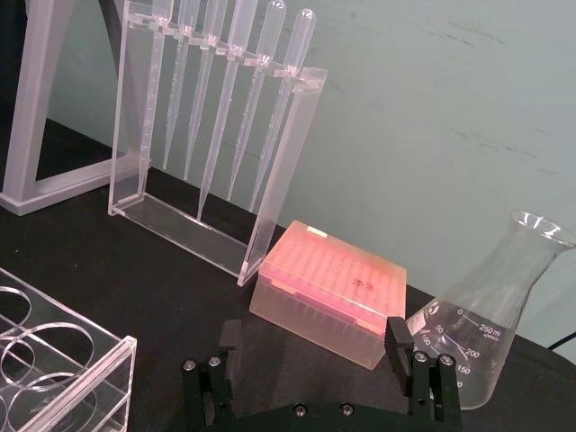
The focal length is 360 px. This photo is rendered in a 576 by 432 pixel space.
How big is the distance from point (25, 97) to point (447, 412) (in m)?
0.346

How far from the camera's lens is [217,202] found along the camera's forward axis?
0.426m

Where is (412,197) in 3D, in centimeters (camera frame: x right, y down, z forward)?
(22.5, -3.5, 63.6)

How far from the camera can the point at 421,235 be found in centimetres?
65.6

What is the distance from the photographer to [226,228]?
0.385m

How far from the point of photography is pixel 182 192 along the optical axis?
42.2cm

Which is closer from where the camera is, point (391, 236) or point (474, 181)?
point (474, 181)

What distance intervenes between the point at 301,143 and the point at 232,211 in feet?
0.523

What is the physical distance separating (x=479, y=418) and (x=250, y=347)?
183 mm

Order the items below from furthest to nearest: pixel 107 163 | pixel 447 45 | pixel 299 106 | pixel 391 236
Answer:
pixel 391 236, pixel 447 45, pixel 107 163, pixel 299 106

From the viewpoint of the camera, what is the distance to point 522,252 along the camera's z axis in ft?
0.758

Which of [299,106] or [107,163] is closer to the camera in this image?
[299,106]

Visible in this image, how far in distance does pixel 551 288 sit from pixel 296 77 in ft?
2.095

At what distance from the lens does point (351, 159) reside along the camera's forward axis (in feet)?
2.124

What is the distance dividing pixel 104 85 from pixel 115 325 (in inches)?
27.53

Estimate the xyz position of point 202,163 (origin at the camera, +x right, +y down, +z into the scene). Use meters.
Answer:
(-0.184, -0.116, 0.766)

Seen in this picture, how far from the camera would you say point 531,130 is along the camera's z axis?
0.544 m

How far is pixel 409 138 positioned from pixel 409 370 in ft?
1.730

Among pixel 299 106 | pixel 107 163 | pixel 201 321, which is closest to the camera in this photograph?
pixel 299 106

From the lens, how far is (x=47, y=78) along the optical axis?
0.901 feet

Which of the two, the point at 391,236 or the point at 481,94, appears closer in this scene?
the point at 481,94

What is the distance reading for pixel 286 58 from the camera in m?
0.251

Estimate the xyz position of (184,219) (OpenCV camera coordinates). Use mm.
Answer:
(-108, 3, 369)
